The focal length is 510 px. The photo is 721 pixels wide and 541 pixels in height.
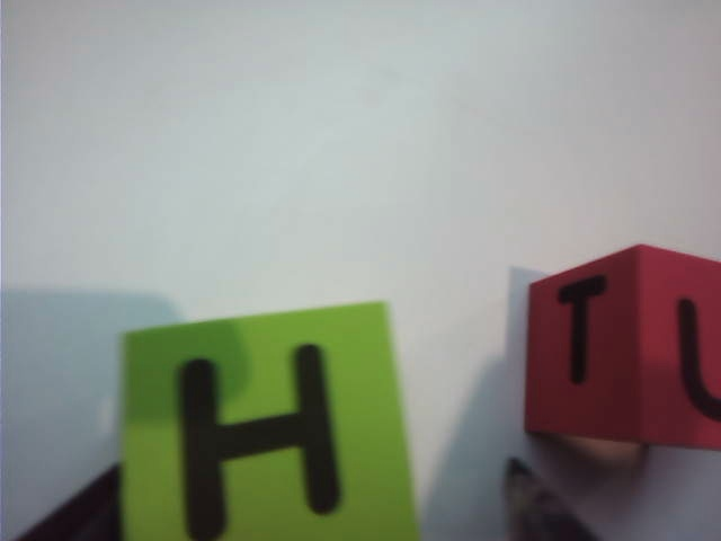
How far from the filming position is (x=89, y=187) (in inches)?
5.75

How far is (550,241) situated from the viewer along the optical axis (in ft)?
0.611

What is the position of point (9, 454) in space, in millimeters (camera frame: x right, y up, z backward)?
(-89, -45, -126)

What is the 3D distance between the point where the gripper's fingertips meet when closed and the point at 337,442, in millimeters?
7

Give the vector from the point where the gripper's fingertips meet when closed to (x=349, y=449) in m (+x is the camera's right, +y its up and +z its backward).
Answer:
(0.005, 0.004, -0.002)

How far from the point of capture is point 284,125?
0.167 meters

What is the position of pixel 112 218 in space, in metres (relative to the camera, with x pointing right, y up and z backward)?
(-0.073, 0.015, -0.146)

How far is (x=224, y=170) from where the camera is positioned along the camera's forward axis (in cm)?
15.8

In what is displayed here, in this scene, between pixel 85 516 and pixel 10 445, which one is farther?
pixel 10 445

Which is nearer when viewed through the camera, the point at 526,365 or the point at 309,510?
the point at 309,510

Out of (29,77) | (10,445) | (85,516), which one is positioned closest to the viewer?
(85,516)

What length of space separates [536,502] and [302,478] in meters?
0.041

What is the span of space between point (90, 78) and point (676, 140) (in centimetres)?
22.1

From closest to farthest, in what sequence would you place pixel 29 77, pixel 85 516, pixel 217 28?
1. pixel 85 516
2. pixel 29 77
3. pixel 217 28

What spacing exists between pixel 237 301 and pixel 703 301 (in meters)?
0.127

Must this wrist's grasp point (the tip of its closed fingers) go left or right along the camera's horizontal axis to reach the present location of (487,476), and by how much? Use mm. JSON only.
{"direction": "right", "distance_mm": 46}

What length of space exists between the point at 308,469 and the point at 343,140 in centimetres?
11.2

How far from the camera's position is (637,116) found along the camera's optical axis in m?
0.213

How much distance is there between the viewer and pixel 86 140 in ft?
0.488

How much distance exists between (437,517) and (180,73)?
15.7cm

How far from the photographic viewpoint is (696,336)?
5.19 inches

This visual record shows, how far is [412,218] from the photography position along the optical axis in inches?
6.80

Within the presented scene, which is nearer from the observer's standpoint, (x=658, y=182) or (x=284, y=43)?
(x=284, y=43)

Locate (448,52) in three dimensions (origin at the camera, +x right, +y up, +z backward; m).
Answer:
(0.030, 0.083, -0.193)

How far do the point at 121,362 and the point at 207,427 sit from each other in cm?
5.9

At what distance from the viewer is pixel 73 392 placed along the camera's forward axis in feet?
0.438

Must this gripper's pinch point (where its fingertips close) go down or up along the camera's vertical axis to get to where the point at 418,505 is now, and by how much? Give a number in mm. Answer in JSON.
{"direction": "down", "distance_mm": 31}
